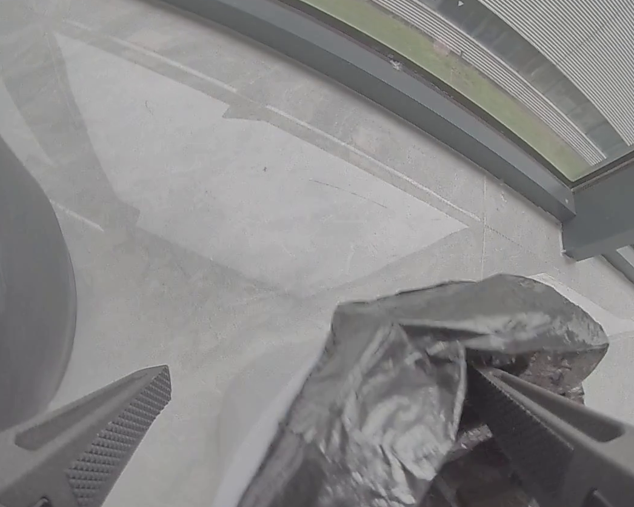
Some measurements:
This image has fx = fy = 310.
How far is point (385,122) from point (353,11)?
A: 1.8 in
B: 7.8 in
C: 3.8 in
D: 0.9 in
B

How far back from the lens is point (330,33)?
A: 9.1 in
B: 17.0 in
B

Which one is closer to the lens, point (596,304) or point (65,74), in this image?
A: point (65,74)
B: point (596,304)
A

How far back from point (202,207) is point (367,269) along the optical axis?
A: 4.6 in
B: 2.4 in
B

What's the camera depth reading for point (353,11)?
A: 5.2 in
B: 9.3 in
C: 16.6 in
D: 2.9 in
C

how far between point (202,207) and point (330,33)
A: 23.5 in
B: 13.8 in
B

Estimate how far from the lens point (385,122) is.
A: 30.7 in
B: 18.9 in
B

